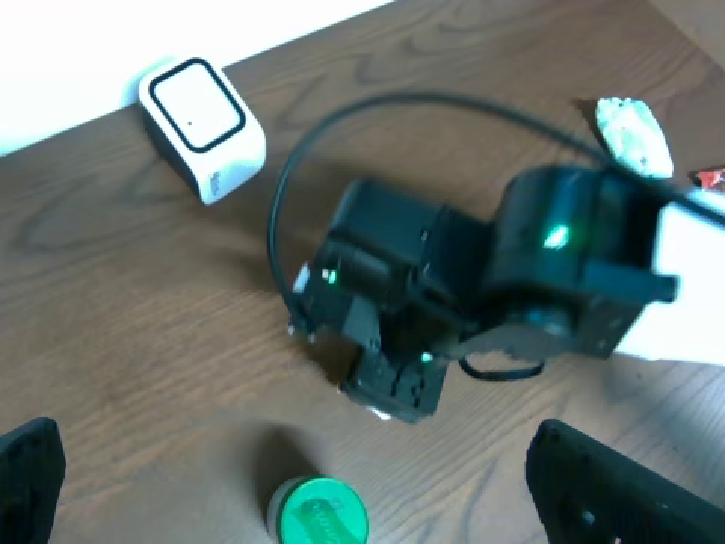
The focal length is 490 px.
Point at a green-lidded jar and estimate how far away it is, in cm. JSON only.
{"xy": [316, 508], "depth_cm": 35.7}
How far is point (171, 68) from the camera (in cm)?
47.4
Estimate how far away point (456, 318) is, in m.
0.267
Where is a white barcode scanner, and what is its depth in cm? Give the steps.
Position in the image: (203, 127)
Endpoints: (160, 67), (241, 184)
Span in pixels = sqrt((241 - 160)**2 + (184 - 67)**2) = 142 px
Actual span ~ 13.8 cm
Depth = focal length * actual span / span in pixels = 490 * 13.8 / 142 = 47.6 cm
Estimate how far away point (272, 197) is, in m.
0.544
